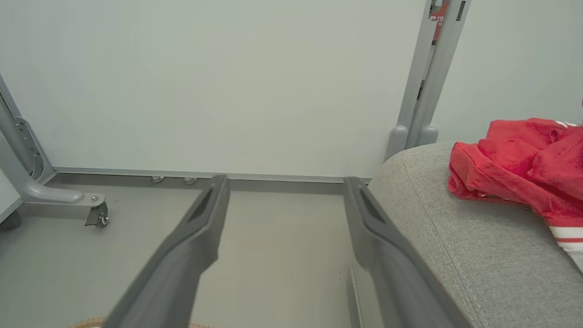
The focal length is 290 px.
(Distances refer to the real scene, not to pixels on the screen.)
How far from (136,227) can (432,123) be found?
745 mm

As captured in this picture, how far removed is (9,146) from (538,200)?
0.93 meters

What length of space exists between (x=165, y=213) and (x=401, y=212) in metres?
0.62

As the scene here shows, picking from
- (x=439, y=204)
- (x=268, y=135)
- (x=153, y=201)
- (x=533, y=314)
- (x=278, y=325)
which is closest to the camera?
(x=533, y=314)

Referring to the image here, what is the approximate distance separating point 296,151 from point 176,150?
0.29 m

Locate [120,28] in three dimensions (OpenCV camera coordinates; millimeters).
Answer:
(-331, -262, 525)

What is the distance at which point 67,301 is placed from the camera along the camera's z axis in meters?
0.54

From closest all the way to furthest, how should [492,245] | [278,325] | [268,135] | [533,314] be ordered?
1. [533,314]
2. [492,245]
3. [278,325]
4. [268,135]

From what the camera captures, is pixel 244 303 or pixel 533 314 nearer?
pixel 533 314

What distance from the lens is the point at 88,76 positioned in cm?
58.0

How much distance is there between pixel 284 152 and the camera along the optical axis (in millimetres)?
684

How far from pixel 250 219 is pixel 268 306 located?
0.24 metres

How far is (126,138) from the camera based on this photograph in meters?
0.67

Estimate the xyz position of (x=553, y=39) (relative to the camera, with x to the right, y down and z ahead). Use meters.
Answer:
(0.466, -0.222, 0.507)

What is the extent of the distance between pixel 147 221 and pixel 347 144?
54.0 centimetres

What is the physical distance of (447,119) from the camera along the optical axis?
0.61 metres

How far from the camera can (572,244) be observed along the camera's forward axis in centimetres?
24.0

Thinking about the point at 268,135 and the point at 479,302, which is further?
the point at 268,135

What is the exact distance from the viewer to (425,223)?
0.31m

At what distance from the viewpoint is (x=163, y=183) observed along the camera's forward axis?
853mm

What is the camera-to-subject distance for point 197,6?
503 mm

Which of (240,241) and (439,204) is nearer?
(439,204)

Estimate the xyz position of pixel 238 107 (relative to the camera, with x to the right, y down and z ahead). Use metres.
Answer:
(-0.115, -0.123, 0.618)
